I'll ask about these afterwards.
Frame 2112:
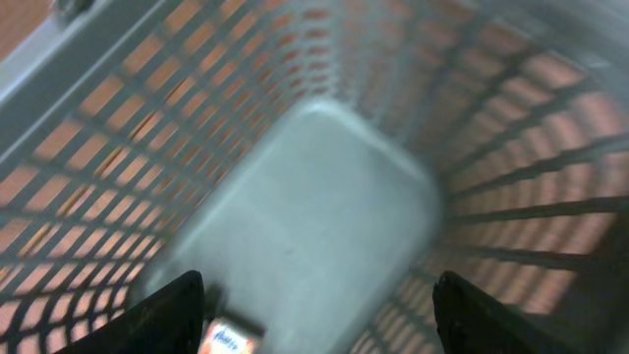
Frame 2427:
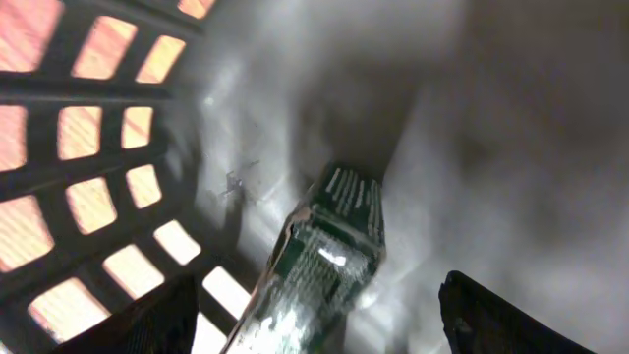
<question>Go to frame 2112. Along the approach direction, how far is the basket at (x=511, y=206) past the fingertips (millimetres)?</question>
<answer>143 mm.</answer>
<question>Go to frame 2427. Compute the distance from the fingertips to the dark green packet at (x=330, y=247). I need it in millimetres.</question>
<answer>23 mm.</answer>
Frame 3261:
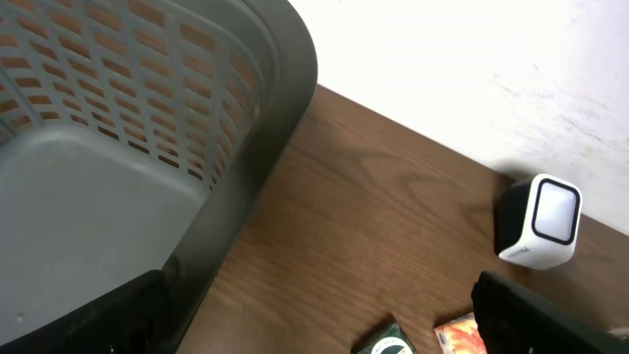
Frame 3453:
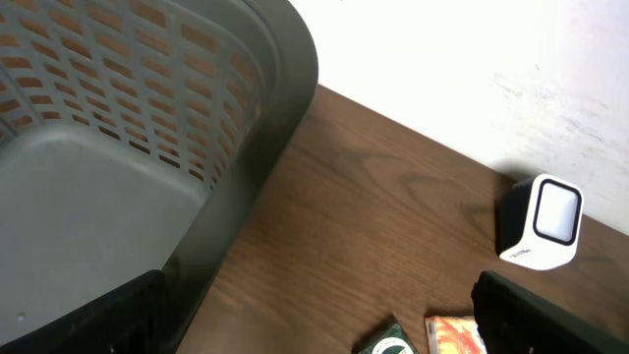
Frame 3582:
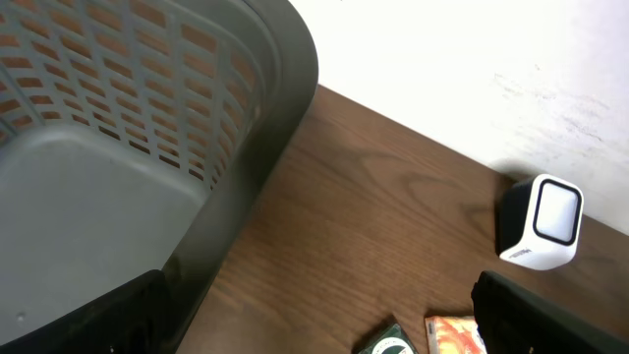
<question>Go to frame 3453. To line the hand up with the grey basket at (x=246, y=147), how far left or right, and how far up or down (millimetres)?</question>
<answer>30 mm to the left, 23 mm up.</answer>
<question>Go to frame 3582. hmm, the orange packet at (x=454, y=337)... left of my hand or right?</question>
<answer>Right.</answer>
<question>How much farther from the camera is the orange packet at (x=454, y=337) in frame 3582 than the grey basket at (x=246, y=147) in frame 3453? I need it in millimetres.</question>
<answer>244 mm.</answer>
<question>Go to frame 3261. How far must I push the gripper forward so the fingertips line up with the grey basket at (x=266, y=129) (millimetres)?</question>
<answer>67 mm.</answer>
